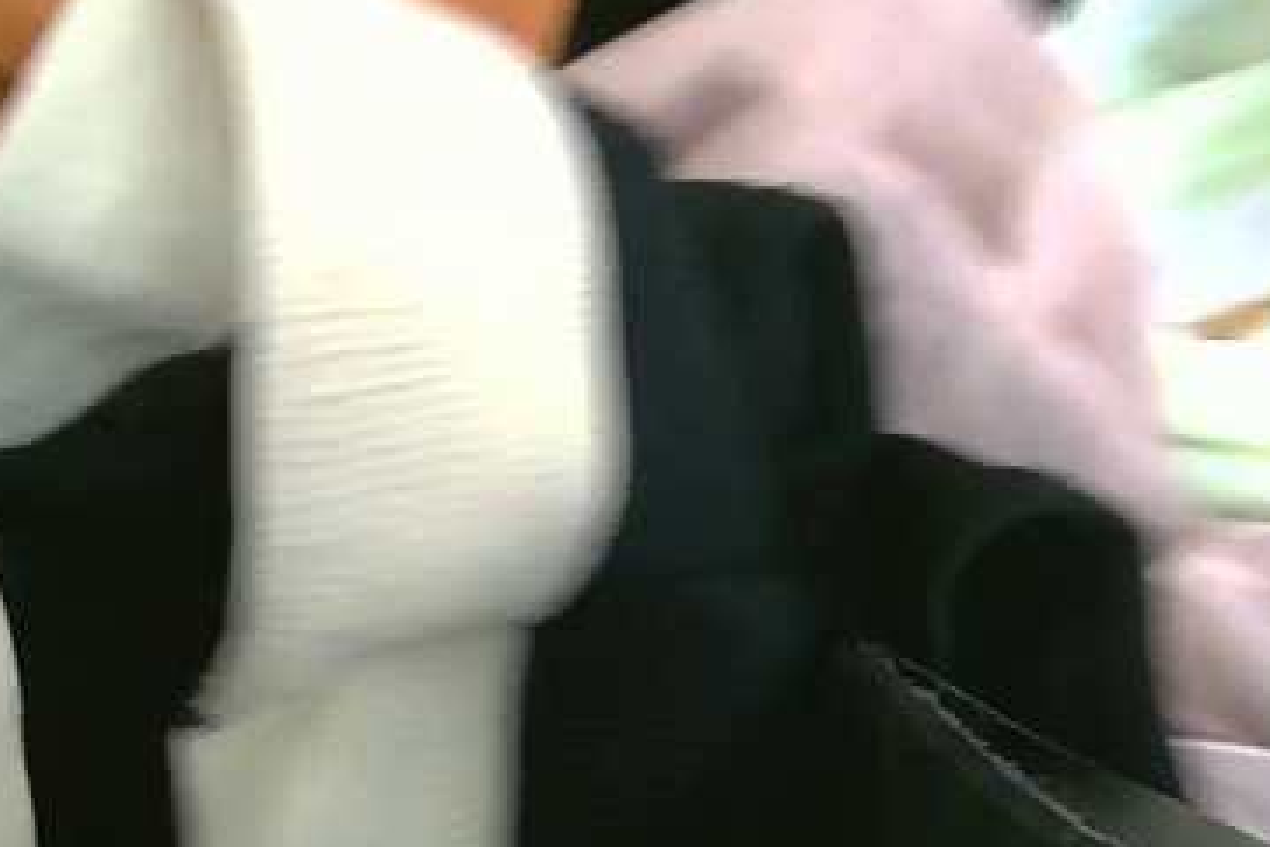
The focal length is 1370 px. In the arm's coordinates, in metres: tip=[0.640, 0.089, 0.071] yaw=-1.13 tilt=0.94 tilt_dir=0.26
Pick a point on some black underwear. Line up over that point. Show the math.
Black underwear: pixel (757, 502)
Going straight down, the gripper lands at: (426, 670)
Gap right in the image ≈ 0.016 m
Gap up in the image ≈ 0.017 m
Image right, in the arm's axes = (cos(yaw), sin(yaw)) = (cos(-1.13), sin(-1.13)) = (0.427, -0.904)
Image up, in the arm's axes = (-sin(yaw), cos(yaw)) = (0.904, 0.427)
Move = gap right × image right + gap up × image up = 0.016 × (0.427, -0.904) + 0.017 × (0.904, 0.427) = (0.022, -0.007) m
New position = tip + move = (0.640, 0.089) + (0.022, -0.007) = (0.662, 0.082) m
Distance to move = √(0.022² + (-0.007)²) = 0.023 m
Lined up before moving (within 0.02 m)? 0.023 ≥ 0.02, so no
